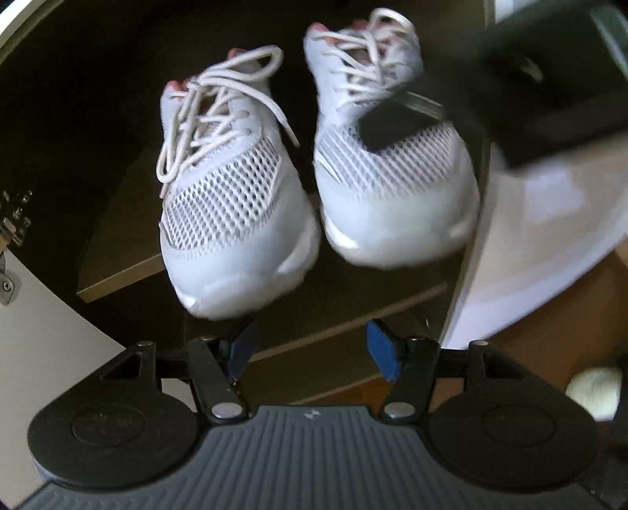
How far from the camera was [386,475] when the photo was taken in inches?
1.68

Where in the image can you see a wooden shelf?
(130, 270)

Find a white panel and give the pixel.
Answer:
(541, 235)

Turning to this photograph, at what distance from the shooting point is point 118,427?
0.152 feet

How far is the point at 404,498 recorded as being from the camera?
37 millimetres

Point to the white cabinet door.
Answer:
[51,345]

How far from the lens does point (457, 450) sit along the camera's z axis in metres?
0.044

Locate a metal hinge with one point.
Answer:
(9, 226)
